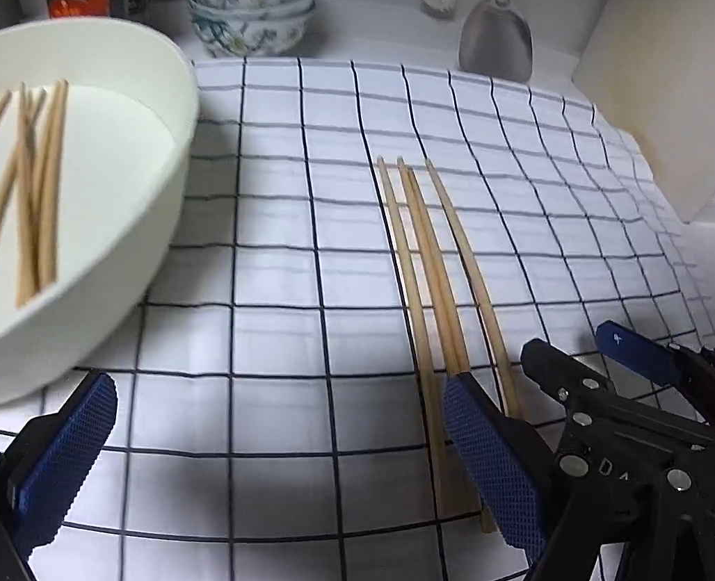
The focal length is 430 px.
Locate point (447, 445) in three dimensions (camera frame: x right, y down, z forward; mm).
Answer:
(47, 76, 199)

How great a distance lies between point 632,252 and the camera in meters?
0.318

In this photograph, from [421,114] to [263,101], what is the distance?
0.437ft

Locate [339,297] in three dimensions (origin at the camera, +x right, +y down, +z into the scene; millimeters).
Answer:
(-10, 4, 231)

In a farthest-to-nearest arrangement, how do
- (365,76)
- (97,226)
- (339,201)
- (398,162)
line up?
1. (365,76)
2. (398,162)
3. (339,201)
4. (97,226)

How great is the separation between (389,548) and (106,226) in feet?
0.690

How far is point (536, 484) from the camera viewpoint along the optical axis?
0.073m

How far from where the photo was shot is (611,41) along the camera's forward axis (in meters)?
0.422

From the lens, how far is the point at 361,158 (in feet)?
0.977

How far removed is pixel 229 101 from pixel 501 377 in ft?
0.890

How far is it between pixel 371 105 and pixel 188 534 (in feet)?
1.054

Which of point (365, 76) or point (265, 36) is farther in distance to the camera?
point (365, 76)

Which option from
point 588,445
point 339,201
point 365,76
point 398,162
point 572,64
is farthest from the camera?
point 572,64

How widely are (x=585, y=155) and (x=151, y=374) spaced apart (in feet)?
1.411

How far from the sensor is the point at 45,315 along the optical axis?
0.112 m

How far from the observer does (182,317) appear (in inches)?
7.92

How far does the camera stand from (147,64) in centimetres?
22.3

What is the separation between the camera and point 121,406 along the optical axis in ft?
0.553

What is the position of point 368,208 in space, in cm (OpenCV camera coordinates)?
(0.8, -5.2, 27.1)

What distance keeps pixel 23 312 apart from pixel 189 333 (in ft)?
0.321

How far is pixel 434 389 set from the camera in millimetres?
212

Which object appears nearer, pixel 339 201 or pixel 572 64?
pixel 339 201

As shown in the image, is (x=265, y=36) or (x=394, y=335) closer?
(x=394, y=335)
